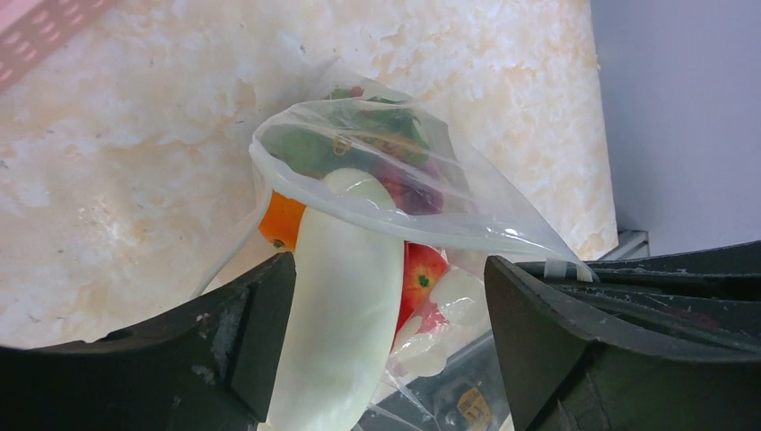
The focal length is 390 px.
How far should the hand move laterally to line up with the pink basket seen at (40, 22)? 16 cm to the left
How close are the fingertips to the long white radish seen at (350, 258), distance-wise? 4 cm
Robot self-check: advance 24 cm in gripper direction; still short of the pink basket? no
